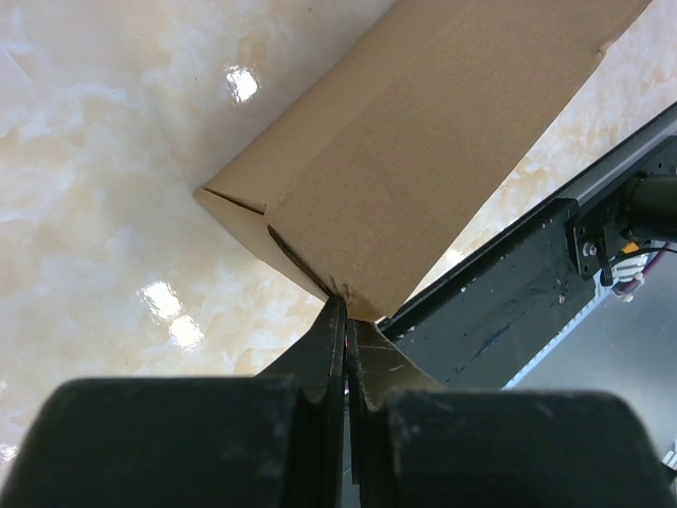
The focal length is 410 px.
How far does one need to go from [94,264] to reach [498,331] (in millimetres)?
298

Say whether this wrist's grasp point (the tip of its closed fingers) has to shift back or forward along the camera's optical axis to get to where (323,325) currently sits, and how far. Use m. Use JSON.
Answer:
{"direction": "back", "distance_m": 0.035}

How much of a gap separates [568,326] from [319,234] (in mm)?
370

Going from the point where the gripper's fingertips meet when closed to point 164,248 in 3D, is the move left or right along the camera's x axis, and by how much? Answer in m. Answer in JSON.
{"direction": "left", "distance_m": 0.087}

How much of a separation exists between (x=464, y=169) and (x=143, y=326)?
0.548 ft

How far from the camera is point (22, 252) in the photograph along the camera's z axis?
17.0 centimetres

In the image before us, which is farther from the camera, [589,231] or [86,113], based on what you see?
[589,231]

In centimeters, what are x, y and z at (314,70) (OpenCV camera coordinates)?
(-1.6, -9.8, 21.9)

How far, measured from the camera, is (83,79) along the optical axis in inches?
6.61

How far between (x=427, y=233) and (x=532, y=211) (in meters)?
0.27

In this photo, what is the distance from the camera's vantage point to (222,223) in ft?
0.67

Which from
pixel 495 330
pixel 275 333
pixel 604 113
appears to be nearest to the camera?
pixel 275 333

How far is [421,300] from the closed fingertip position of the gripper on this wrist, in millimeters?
164

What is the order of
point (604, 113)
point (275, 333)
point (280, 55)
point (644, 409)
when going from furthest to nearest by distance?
point (644, 409) → point (604, 113) → point (275, 333) → point (280, 55)

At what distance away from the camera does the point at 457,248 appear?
30.6cm

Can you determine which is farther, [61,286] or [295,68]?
[295,68]

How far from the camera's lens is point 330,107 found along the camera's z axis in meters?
0.16

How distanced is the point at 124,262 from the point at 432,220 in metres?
0.15

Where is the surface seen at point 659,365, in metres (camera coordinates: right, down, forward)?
(0.426, 0.150, 0.552)

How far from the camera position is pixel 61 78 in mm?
164

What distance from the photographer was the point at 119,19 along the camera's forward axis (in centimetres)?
17.0

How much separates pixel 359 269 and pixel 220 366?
0.14 m

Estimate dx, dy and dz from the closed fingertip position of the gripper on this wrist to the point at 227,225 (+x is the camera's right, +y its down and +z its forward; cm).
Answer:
(-5.5, -3.3, 4.5)

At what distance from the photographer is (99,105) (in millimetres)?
173

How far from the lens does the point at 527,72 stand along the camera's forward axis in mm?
132

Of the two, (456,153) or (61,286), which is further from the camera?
(61,286)

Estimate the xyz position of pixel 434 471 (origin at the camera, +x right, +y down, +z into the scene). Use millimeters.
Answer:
(6, 16, 29)
